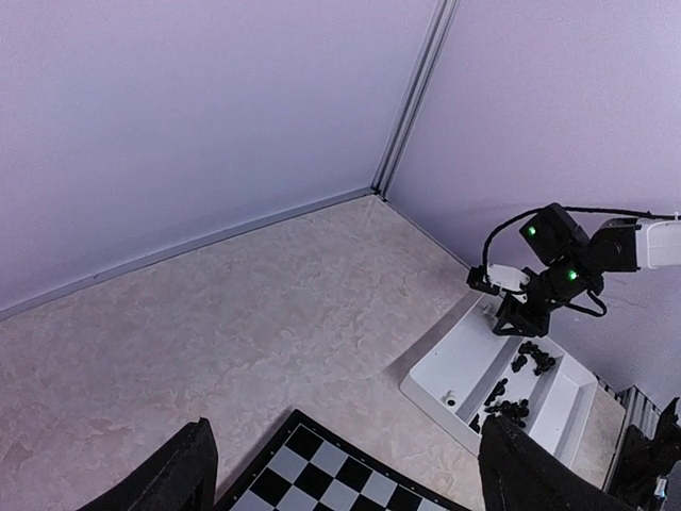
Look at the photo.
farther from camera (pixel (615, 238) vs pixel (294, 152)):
Pixel (294, 152).
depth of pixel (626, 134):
485 mm.
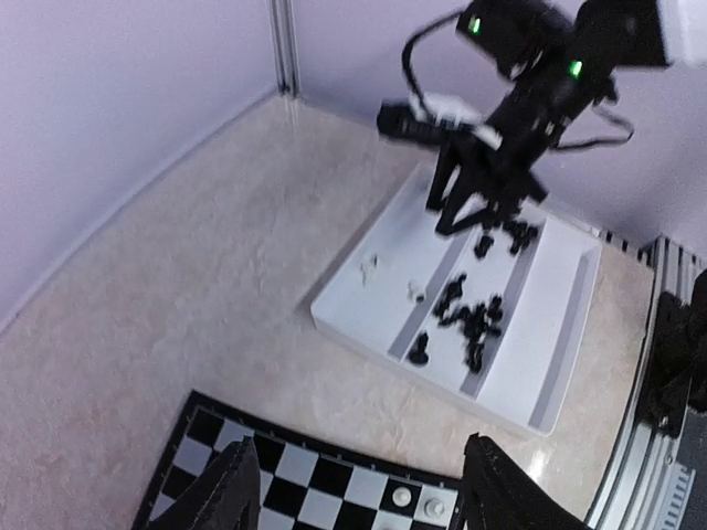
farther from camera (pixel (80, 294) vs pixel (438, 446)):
Pixel (80, 294).
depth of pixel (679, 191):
420 mm.
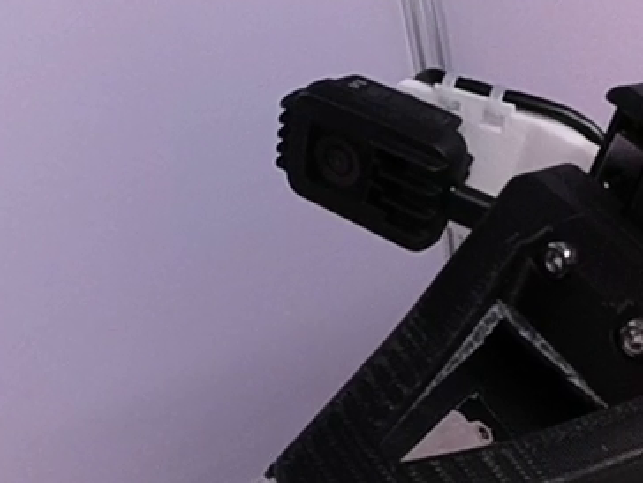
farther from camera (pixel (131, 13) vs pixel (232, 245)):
Pixel (232, 245).
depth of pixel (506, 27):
571 mm.
